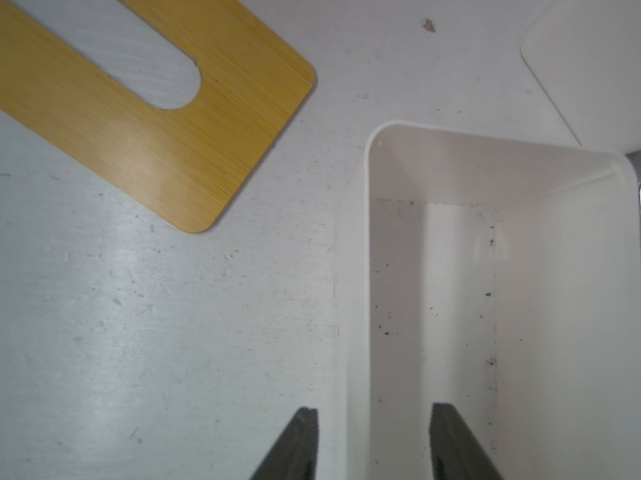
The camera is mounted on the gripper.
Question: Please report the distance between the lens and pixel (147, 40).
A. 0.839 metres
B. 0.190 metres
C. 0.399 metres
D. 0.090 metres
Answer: B

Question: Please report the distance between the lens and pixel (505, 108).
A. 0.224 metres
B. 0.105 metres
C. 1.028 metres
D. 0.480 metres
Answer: A

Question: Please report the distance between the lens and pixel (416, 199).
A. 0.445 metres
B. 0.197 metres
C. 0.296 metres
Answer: B

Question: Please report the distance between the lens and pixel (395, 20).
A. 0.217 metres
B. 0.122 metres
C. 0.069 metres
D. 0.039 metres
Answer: A

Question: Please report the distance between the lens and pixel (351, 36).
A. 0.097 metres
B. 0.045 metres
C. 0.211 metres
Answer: C

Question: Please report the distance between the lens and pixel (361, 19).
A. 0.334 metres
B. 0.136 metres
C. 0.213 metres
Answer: C

